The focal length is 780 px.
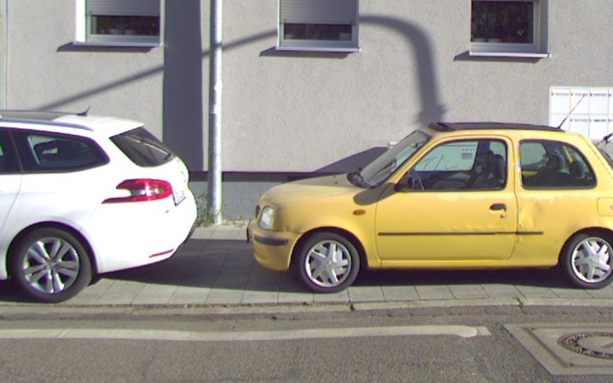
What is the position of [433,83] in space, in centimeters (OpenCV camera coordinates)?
(166, -136, 1002)

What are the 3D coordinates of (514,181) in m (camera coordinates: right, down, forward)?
(1.83, -0.09, 6.77)

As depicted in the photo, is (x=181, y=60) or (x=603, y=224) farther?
(x=181, y=60)

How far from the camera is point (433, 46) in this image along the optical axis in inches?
392

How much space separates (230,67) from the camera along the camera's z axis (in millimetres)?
10029

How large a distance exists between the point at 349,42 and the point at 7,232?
5.34m

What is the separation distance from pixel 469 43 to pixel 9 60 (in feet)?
19.2

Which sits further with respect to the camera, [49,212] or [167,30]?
[167,30]

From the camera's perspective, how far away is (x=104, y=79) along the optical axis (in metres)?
10.0

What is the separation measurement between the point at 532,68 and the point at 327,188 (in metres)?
4.47

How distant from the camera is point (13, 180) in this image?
655cm

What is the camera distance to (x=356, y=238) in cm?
677

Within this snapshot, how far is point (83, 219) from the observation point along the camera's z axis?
6537mm

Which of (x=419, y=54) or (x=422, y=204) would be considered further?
(x=419, y=54)

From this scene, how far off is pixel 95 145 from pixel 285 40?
424 cm

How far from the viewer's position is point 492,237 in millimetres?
6726

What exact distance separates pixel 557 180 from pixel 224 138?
449 cm

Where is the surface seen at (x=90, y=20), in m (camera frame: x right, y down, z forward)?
(-2.82, -2.18, 10.39)

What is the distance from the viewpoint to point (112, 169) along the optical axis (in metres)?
6.63

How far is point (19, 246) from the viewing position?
21.4ft

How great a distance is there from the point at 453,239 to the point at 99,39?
18.0ft
